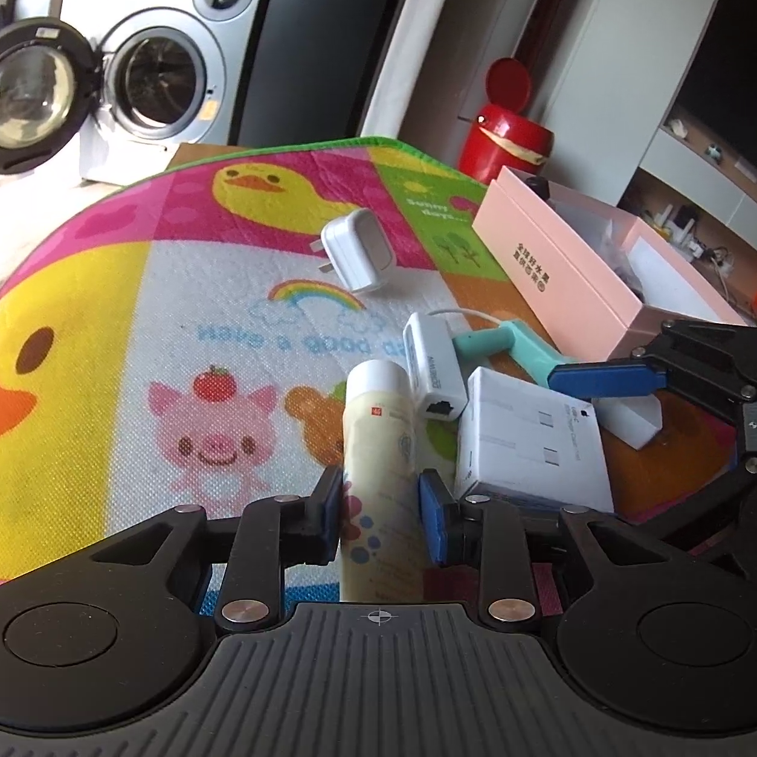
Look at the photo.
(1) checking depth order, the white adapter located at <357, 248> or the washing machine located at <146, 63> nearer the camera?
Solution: the white adapter
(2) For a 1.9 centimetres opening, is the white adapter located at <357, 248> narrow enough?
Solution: no
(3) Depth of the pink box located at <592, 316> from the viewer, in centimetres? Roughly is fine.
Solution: ~26 centimetres
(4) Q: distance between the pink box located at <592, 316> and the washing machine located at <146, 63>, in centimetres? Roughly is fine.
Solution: ~153 centimetres
